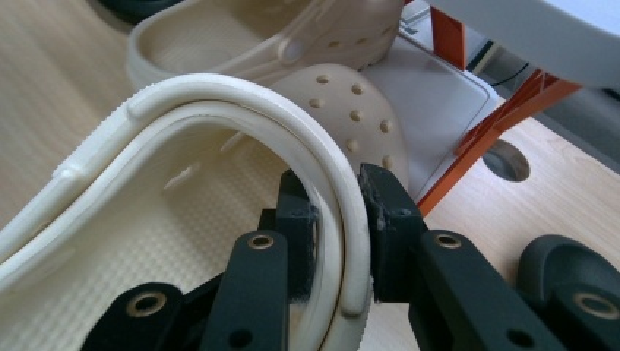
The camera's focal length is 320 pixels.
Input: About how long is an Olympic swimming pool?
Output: 50 metres
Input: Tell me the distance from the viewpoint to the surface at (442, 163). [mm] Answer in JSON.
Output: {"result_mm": 262}
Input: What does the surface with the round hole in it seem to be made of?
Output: Wood or wood-look laminate
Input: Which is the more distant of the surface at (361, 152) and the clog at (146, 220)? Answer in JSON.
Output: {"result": "surface at (361, 152)"}
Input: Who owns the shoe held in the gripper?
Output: Can't tell from the photo
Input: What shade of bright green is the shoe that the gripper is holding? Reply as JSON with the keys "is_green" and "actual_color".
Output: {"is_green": false, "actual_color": "cream or off-white"}
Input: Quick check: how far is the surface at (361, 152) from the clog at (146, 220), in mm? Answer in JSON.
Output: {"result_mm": 98}
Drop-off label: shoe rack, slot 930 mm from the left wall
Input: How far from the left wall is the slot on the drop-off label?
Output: The label puts the slot 930 mm from the left wall.
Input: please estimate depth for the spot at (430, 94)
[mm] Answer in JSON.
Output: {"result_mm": 310}
